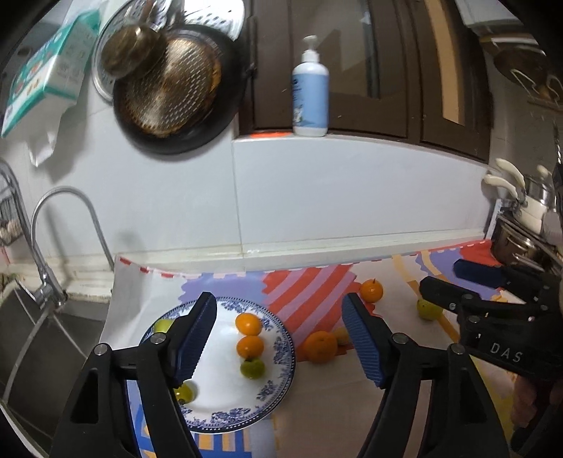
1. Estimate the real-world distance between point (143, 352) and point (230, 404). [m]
0.190 m.
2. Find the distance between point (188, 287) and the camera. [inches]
14.7 in.
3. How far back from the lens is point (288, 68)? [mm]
309 mm.
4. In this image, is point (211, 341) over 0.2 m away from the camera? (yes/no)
Yes.
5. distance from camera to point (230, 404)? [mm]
186 mm.
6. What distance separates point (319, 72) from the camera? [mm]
266 mm.
